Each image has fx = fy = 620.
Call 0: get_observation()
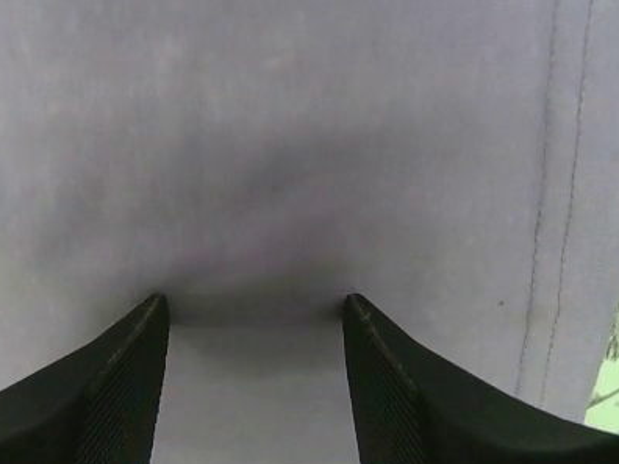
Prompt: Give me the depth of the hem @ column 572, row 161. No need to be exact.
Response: 14 centimetres

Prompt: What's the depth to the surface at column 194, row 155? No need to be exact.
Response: 13 centimetres

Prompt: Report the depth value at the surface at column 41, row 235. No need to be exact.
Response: 14 centimetres

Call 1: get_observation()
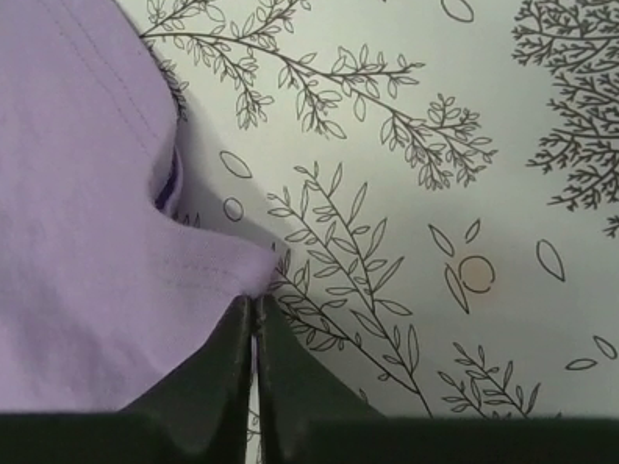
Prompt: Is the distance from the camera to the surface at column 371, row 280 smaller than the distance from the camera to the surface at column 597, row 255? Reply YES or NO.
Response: NO

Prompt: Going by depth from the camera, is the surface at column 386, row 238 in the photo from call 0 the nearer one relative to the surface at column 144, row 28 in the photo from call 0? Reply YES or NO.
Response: NO

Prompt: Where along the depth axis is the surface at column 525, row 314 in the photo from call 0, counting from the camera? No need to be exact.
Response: 16 centimetres

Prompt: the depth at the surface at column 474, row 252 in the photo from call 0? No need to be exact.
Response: 15 centimetres

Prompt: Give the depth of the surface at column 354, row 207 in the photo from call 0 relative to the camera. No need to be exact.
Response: 14 centimetres

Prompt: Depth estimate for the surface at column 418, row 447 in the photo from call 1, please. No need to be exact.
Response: 3 centimetres

